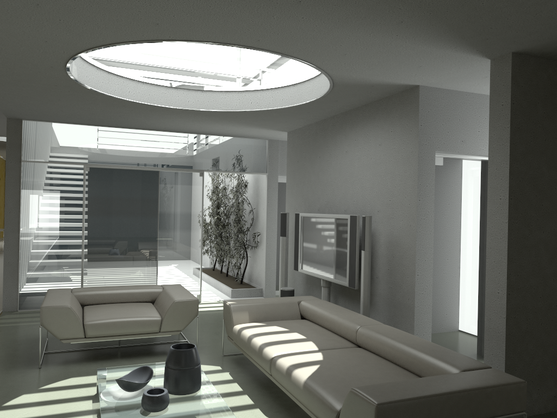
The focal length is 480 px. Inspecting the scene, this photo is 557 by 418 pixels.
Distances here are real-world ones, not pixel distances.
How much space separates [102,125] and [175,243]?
2.08 metres

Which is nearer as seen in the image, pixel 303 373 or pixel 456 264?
pixel 303 373

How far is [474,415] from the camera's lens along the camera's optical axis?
2584 millimetres

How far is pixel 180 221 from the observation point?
24.9 feet

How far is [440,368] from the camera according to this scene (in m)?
3.00

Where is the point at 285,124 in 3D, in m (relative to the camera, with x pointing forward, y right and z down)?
(6.78, 0.10, -1.18)

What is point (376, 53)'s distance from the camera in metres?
3.63

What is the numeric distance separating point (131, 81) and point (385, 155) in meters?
2.92

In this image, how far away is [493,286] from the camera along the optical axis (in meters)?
3.64

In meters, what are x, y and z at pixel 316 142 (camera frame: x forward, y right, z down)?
(6.47, 0.51, -0.89)

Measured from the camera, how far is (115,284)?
7.24 m

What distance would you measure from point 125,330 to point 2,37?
2.74 metres

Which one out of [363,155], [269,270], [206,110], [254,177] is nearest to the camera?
[363,155]

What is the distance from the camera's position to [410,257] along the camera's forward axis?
15.0 feet

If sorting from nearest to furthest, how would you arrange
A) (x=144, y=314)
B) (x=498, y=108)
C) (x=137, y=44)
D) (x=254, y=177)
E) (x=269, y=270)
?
(x=498, y=108)
(x=137, y=44)
(x=144, y=314)
(x=269, y=270)
(x=254, y=177)

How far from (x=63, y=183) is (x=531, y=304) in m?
6.14

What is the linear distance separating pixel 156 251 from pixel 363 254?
389 cm

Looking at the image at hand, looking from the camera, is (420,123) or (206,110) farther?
(206,110)

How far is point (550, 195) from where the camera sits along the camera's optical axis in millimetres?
3691

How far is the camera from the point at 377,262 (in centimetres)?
508

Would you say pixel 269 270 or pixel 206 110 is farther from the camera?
pixel 269 270

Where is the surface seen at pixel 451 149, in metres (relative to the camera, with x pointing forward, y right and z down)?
(4.65, 1.67, -0.57)

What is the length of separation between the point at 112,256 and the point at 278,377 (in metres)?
4.53
